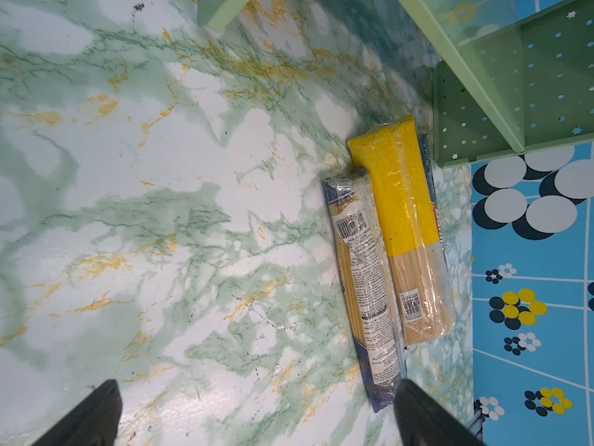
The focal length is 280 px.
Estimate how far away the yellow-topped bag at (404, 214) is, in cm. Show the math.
Actual span ≈ 25.8 cm
Edges: (379, 125), (439, 336)
Span in the image = √((439 - 379)² + (336 - 125)²) = 219 px
Distance = focal length · actual span / span in the image = 280 · 25.8 / 219 = 33.0 cm
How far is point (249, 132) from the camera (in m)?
0.247
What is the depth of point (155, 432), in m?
0.188
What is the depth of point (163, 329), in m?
0.194
